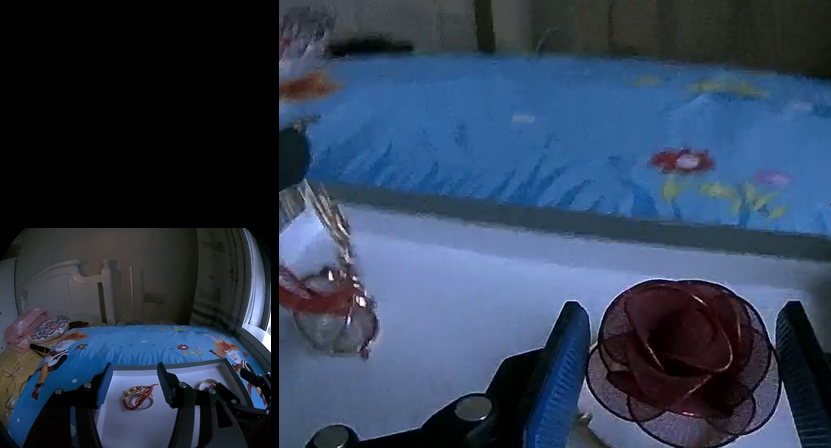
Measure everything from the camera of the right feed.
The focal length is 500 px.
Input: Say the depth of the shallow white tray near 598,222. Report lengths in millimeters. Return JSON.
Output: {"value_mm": 213}
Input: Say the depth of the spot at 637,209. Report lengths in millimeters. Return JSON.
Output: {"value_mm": 265}
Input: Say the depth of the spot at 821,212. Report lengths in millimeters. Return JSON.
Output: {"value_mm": 245}
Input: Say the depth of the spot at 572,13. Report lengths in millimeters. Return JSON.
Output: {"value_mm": 873}
